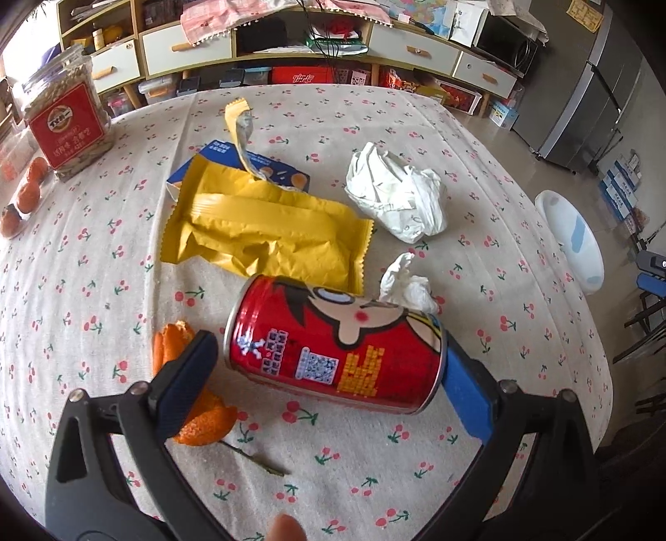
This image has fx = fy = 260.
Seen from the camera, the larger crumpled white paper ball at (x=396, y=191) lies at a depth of 15.2 centimeters.
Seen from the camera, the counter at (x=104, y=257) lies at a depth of 13.6 centimeters.
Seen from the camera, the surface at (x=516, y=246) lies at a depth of 19.0 centimeters.
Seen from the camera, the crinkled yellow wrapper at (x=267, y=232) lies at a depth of 13.5 centimeters.
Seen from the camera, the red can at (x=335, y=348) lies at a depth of 8.7 centimeters.
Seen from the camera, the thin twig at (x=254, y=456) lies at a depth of 9.8 centimeters.
